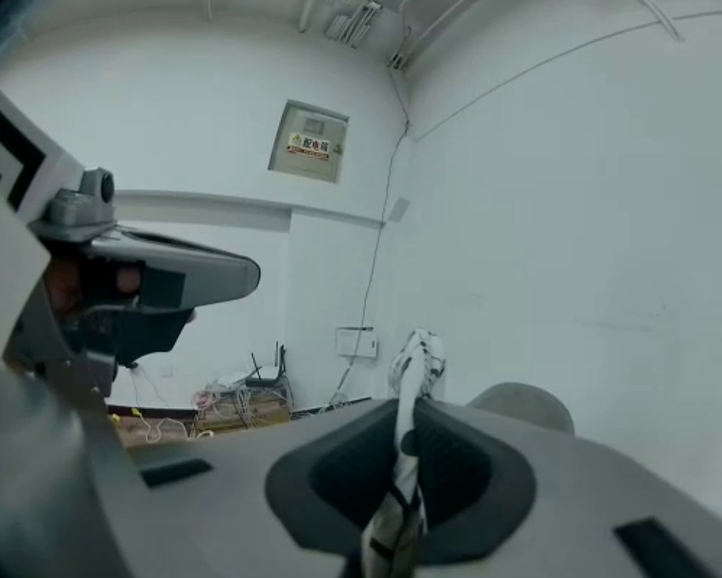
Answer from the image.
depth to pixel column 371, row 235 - 1.66 m.
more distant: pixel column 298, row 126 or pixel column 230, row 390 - Pixel column 298, row 126.
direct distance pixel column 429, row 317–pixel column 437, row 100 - 1.59 m.
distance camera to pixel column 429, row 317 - 1.28 m.
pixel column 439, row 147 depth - 1.25 m.
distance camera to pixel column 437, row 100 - 1.26 m.
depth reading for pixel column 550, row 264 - 0.63 m.
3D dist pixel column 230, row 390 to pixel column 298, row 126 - 1.78 m.
